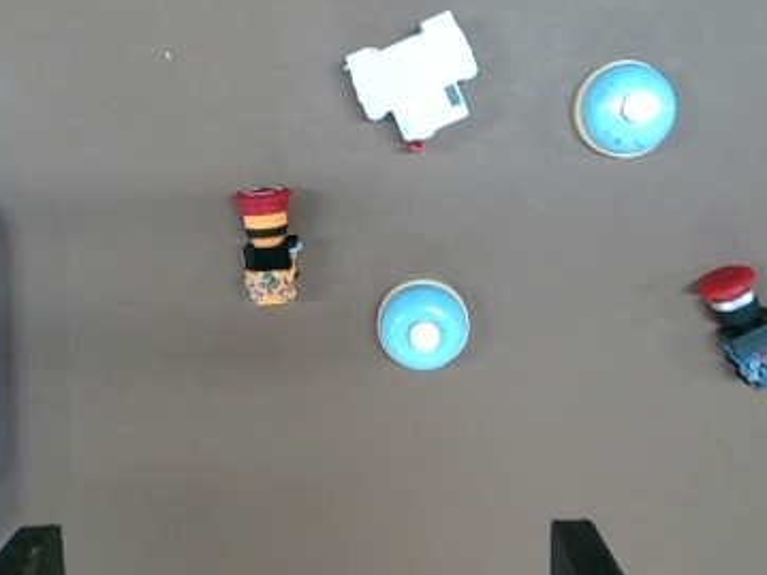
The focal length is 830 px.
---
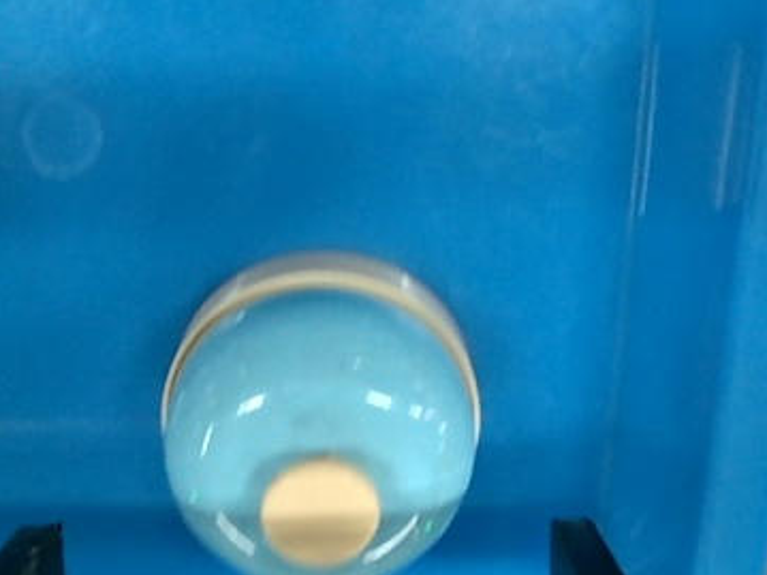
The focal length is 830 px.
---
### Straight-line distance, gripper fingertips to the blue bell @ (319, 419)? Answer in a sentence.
The blue bell @ (319, 419) is 0.038 meters away.

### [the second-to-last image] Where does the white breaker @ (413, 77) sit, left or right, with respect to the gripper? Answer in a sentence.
I'd say right.

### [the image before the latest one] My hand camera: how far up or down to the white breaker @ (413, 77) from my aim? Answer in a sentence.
That's 0.118 meters up, gripper frame.

